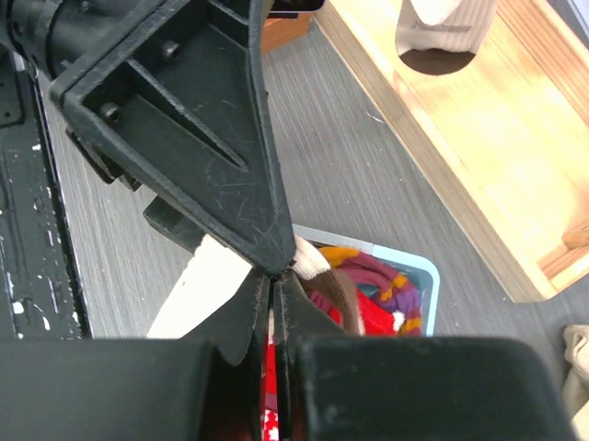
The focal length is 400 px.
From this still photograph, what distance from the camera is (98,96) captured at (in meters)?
0.116

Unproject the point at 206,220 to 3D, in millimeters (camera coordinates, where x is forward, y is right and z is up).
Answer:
(123, -27, 0)

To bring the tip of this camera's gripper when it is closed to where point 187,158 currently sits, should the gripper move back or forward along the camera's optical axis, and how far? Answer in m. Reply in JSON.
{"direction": "back", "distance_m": 0.021}

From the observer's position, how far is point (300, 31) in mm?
501

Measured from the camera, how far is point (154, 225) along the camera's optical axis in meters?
0.202

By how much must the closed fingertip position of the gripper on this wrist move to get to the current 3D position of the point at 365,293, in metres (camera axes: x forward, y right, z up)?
(0.226, 0.076, -0.049)

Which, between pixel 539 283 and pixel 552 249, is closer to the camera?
pixel 539 283

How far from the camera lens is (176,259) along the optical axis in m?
0.423

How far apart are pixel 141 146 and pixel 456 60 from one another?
13.15 inches

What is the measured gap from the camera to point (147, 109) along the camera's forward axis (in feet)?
0.423

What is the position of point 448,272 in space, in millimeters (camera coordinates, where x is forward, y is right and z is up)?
(452, 172, -58)

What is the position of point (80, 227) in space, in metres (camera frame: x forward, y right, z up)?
(0.422, -0.233, -0.007)

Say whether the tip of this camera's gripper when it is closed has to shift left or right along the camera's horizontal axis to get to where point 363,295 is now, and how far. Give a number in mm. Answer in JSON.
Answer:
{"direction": "right", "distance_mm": 74}

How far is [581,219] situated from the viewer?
0.480 m

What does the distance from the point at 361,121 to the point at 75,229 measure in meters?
0.350

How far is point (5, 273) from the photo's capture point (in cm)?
40.0

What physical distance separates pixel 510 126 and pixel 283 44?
299mm

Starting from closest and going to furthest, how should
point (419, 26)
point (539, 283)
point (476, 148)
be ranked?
1. point (419, 26)
2. point (539, 283)
3. point (476, 148)

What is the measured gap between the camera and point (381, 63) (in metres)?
0.449

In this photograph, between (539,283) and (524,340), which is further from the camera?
(524,340)

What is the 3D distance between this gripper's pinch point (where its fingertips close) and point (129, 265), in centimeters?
31.8

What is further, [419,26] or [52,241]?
[52,241]

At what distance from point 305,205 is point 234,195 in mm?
327

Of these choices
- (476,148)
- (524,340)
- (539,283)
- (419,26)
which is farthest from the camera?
(476,148)

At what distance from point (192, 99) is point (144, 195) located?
1.092 ft

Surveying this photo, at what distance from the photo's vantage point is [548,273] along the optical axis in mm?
427

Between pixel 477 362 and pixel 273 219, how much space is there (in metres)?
0.099
